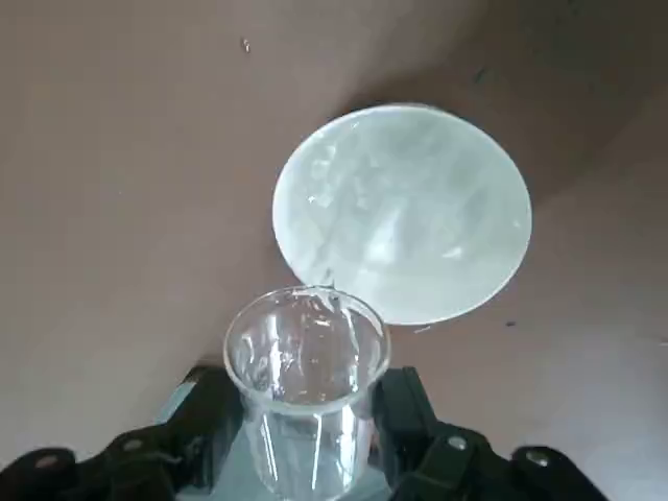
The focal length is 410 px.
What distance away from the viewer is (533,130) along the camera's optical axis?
0.637 feet

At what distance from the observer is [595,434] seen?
31.6cm

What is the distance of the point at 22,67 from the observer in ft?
0.747

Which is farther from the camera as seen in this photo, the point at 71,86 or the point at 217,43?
the point at 71,86

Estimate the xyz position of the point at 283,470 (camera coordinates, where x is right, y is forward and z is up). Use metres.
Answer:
(-0.018, 0.134, -0.072)

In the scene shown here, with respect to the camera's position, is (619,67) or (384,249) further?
(384,249)

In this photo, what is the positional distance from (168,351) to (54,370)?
0.163 meters

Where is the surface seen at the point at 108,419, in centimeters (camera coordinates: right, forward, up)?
(-26.7, 46.6, -19.1)

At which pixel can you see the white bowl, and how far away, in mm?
(402, 209), 221 mm

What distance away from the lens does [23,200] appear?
11.37 inches

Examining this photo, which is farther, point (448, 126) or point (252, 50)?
point (252, 50)

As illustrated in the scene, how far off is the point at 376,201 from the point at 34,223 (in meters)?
0.260

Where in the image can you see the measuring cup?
[305, 365]

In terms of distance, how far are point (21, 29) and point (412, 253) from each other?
0.793 feet

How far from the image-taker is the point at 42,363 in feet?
1.378

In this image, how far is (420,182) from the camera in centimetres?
21.1

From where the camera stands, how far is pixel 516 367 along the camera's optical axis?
29.0 cm

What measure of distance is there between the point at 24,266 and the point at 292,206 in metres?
0.272

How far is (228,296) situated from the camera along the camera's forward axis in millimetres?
305
